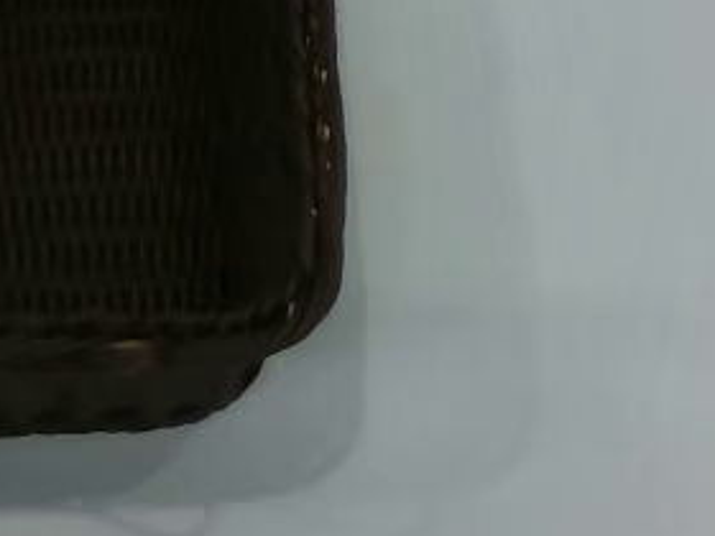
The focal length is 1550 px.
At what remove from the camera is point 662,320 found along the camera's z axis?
1.654ft

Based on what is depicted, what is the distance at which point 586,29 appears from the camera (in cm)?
57.0

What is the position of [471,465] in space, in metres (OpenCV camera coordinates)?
(0.034, 0.060, 0.474)

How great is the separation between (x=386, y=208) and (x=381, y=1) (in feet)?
0.308

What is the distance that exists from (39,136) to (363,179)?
0.372ft

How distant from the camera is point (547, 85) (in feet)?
1.822

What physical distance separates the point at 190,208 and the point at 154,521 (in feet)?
0.364

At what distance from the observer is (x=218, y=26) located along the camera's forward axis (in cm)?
56.0

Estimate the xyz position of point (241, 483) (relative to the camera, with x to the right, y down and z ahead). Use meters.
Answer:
(-0.035, 0.065, 0.469)

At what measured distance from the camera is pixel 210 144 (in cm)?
53.2

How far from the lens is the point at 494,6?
0.575 m

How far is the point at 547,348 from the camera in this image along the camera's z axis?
1.630 feet

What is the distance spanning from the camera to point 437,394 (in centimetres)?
48.7

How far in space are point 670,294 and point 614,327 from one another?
0.076 feet

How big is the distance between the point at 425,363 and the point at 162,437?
8.6cm

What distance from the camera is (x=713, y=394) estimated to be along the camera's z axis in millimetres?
490

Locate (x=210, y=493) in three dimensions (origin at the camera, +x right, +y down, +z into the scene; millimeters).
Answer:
(-44, 68, 467)

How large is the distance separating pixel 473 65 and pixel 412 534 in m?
0.182
